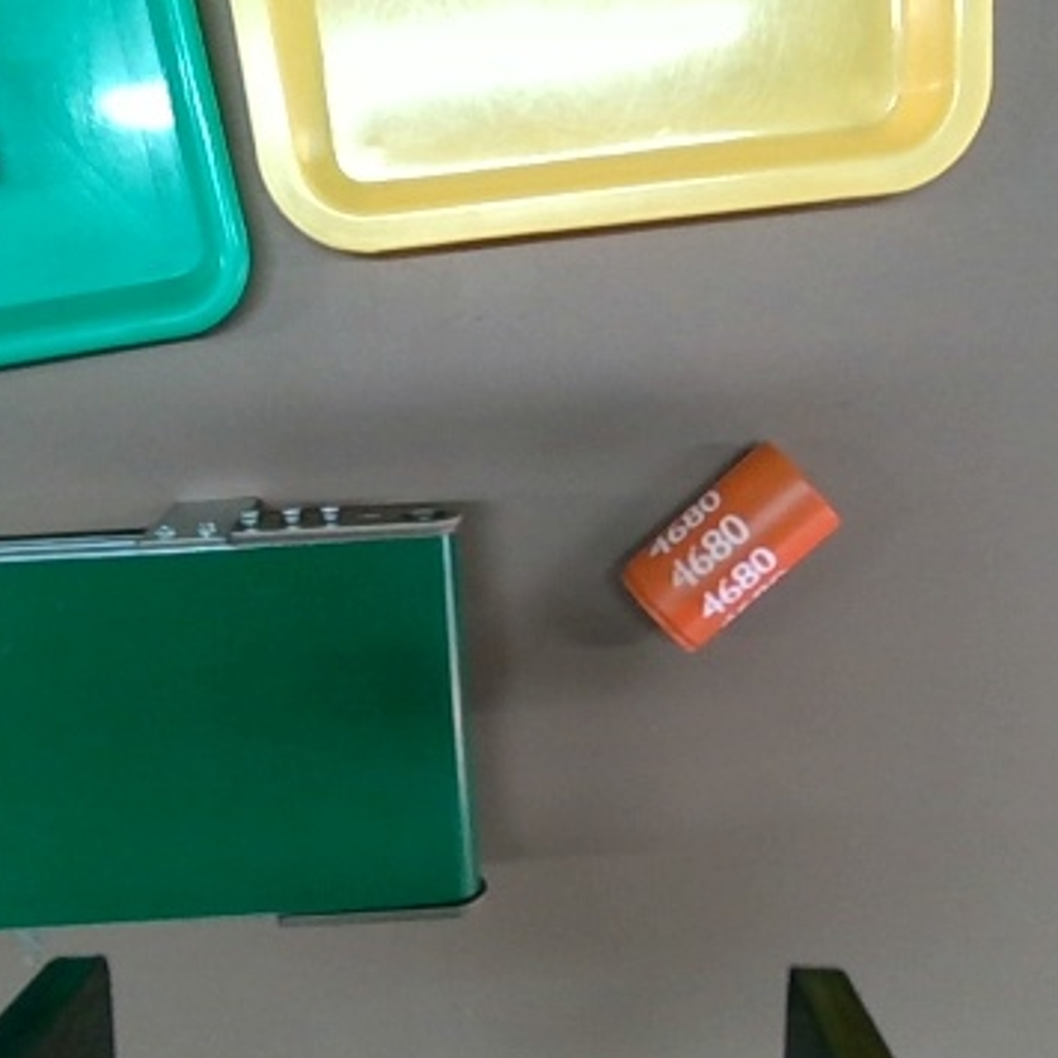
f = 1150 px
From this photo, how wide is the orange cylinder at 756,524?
Best guess: 47 millimetres.

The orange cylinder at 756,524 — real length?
Probably 81 millimetres.

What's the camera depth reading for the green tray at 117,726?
The camera is 422 millimetres from the green tray at 117,726.

